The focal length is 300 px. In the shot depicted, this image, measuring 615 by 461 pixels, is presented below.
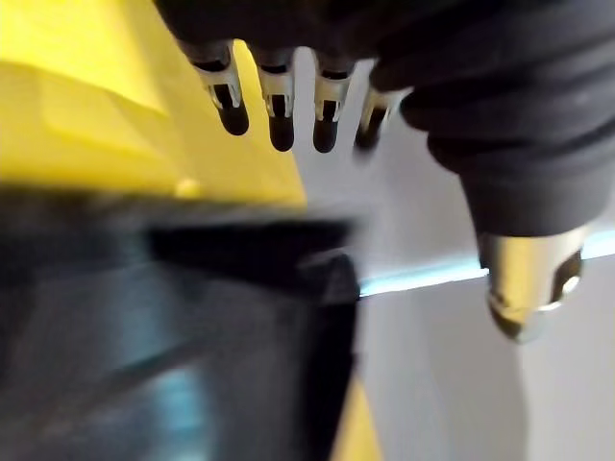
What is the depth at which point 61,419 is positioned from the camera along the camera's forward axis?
66 millimetres

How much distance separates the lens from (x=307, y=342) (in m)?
0.184

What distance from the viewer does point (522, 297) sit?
0.063 meters

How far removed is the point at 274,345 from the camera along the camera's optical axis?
16.3cm

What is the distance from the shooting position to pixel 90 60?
0.373 ft

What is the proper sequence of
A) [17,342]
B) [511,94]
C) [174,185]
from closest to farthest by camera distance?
[511,94] < [17,342] < [174,185]

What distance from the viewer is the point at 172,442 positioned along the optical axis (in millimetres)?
78

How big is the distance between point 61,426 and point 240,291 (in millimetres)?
58

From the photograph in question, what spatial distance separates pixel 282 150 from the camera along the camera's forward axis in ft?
0.498

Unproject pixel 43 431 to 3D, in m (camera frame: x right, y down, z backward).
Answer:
(-0.058, 0.039, -0.063)

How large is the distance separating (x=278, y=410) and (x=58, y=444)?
0.110 metres

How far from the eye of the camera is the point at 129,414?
7.5cm

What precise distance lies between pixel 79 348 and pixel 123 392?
0.052ft

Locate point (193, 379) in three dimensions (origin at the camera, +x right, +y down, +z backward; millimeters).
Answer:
(-36, 40, -90)

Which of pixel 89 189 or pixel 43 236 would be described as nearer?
pixel 43 236

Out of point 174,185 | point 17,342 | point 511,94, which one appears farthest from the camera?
point 174,185

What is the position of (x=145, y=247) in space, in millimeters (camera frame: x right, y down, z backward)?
(-50, 0, -88)

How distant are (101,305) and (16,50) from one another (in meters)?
0.088

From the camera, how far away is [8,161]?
8.8cm

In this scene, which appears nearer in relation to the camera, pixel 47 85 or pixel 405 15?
pixel 405 15

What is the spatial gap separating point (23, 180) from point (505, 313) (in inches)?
5.48

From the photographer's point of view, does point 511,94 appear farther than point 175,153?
No

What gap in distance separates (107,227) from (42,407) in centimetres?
4.4
